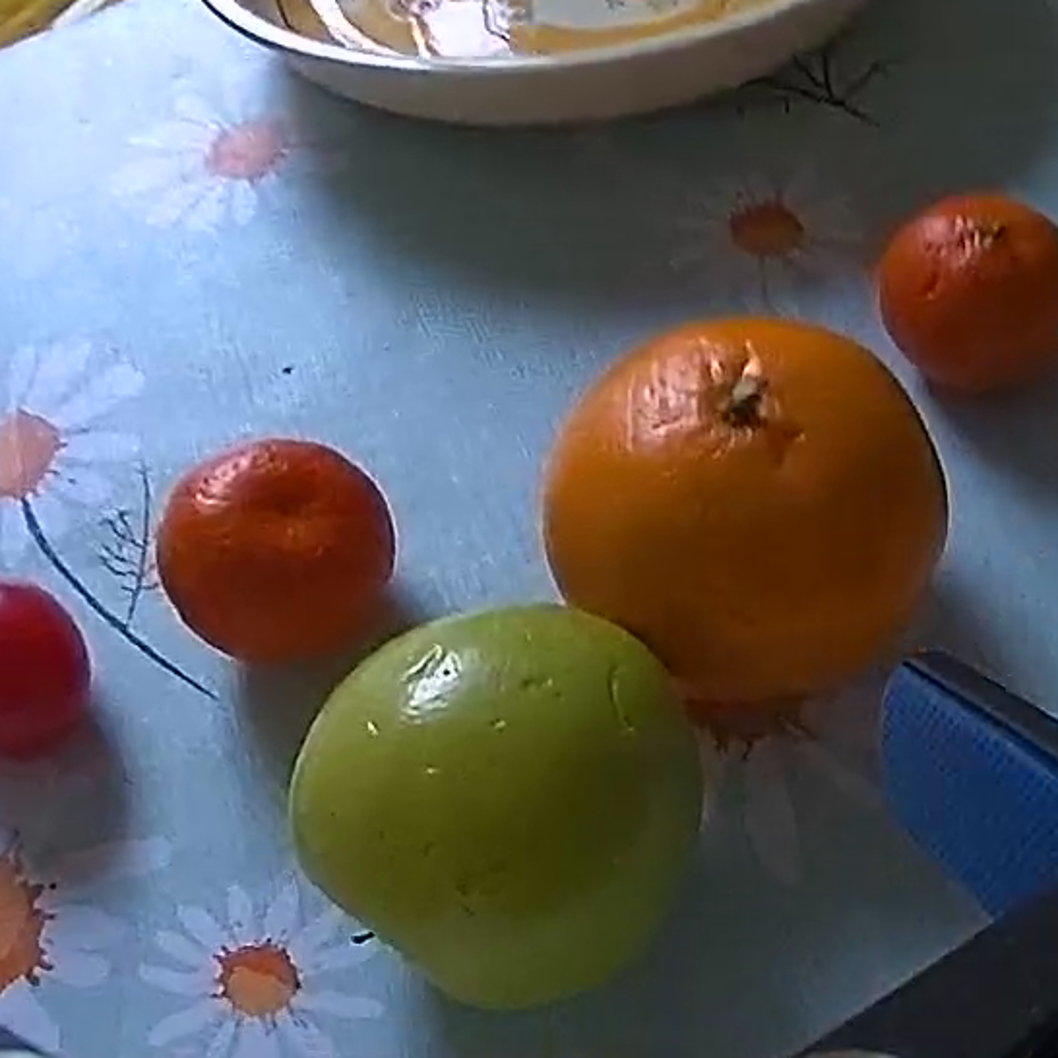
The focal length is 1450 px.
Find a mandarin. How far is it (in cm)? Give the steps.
Position in the image: (274, 549)
Endpoints: (152, 552), (396, 552)
Size in pixels = 396 - 152 = 244 px
Physical size ≈ 3.9 cm
Distance = focal length * physical size / size in pixels = 1450 * 3.9 / 244 = 23.2 cm
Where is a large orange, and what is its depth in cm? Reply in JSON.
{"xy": [745, 506], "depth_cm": 19.0}
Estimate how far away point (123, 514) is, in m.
0.27
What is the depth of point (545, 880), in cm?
16.7
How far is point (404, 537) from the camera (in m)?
0.25
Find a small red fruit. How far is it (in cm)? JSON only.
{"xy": [6, 665], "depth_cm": 22.7}
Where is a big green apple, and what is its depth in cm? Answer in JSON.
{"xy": [497, 801], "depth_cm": 16.9}
